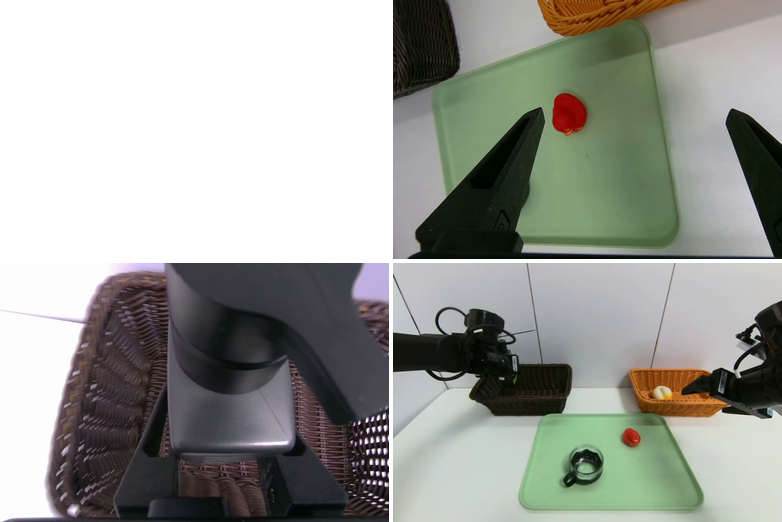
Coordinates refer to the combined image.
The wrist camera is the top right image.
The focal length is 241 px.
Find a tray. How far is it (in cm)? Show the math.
Pixel: (597, 200)
Opposite edges: (539, 46), (569, 244)
Size in pixels = sqrt((569 - 539)^2 + (244 - 46)^2) = 200 px
Physical size ≈ 27.8 cm
Depth = focal length * physical size / size in pixels = 241 * 27.8 / 200 = 33.5 cm
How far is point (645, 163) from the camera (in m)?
0.290
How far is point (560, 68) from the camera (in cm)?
32.9
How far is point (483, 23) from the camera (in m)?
0.380
